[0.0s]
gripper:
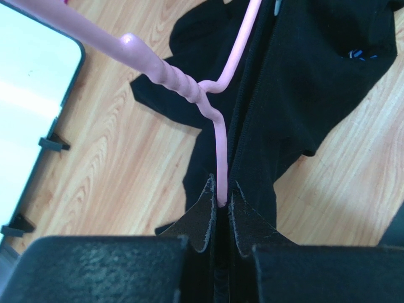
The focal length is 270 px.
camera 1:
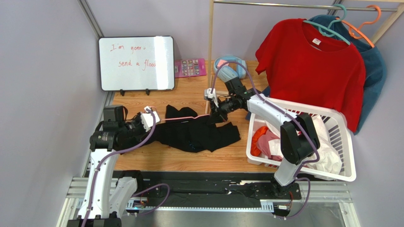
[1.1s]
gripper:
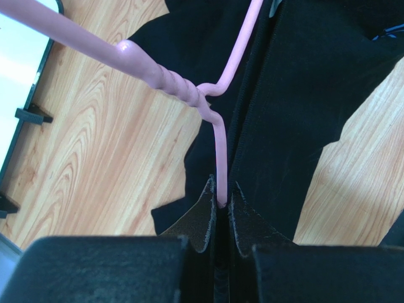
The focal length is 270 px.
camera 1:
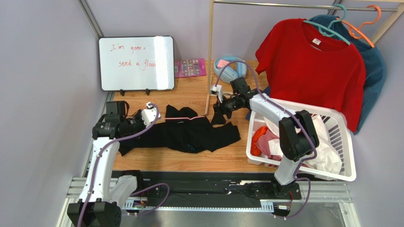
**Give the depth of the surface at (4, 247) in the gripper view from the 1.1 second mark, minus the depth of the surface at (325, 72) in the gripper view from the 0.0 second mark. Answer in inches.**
7.6

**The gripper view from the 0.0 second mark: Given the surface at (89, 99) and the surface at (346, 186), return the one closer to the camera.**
surface at (346, 186)

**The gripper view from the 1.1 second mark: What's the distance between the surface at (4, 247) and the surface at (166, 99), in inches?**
13.8

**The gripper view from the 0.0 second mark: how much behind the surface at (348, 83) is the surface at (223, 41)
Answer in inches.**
2.7

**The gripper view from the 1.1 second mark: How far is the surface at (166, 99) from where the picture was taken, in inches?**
13.4

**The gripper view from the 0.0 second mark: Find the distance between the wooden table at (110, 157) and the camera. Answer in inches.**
16.3

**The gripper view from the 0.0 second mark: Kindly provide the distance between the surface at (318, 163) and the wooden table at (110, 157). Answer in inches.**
11.4

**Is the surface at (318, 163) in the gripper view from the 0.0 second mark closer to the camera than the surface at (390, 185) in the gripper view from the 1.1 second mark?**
No

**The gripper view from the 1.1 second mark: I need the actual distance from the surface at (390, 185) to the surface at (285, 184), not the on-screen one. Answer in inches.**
4.2

